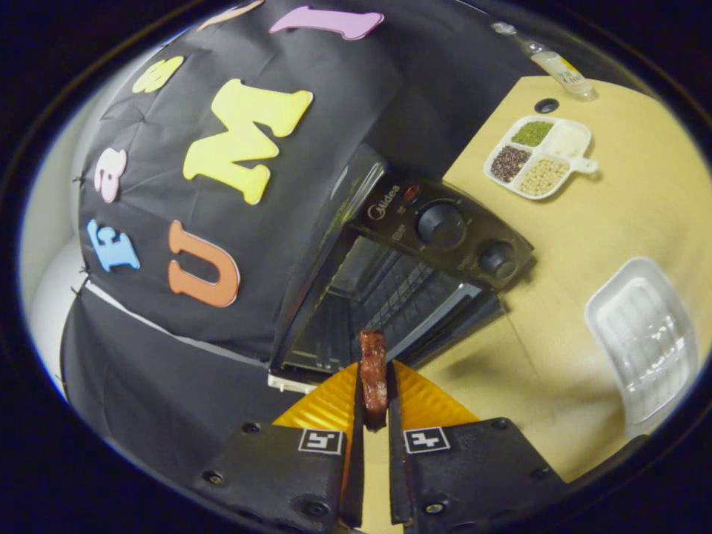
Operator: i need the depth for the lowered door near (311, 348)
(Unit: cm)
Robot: approximately 35.2cm
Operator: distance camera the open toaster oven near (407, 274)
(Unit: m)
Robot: approximately 0.350m
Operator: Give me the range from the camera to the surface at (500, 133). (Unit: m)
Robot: approximately 0.322m
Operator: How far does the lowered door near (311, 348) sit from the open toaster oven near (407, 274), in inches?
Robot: approximately 7.8in
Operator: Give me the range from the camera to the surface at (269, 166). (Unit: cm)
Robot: approximately 51.3cm
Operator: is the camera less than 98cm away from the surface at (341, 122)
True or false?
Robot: true
